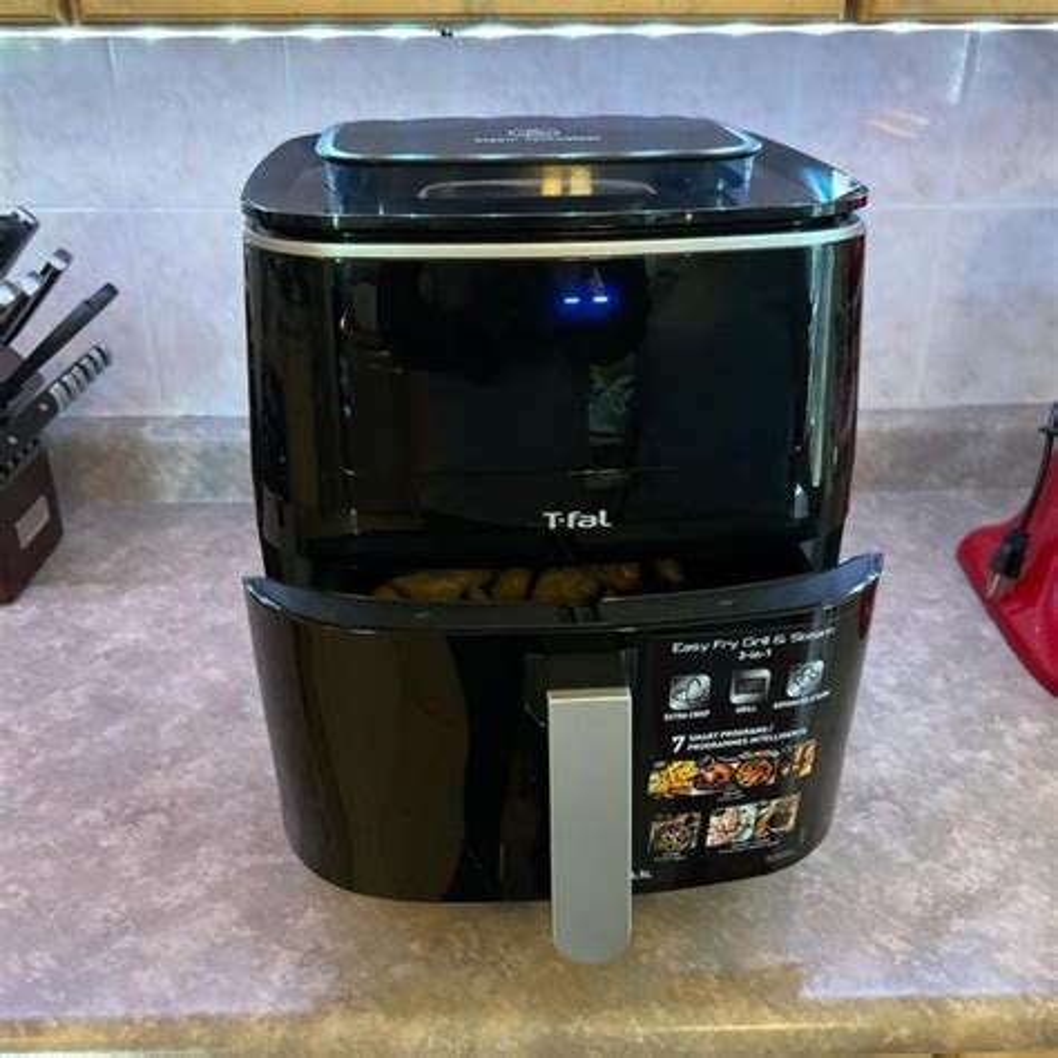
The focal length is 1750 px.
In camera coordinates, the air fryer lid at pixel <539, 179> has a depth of 0.793 metres.
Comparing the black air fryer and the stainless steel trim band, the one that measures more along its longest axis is the black air fryer.
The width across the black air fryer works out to 0.267 metres.
